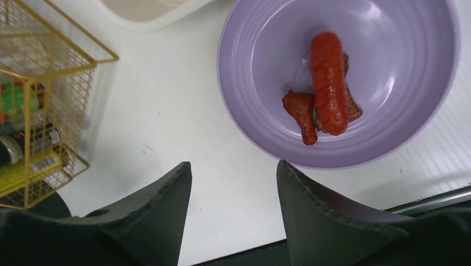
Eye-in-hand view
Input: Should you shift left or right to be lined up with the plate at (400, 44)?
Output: Right.
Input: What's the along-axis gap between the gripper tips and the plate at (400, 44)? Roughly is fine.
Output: Approx. 0.11 m.
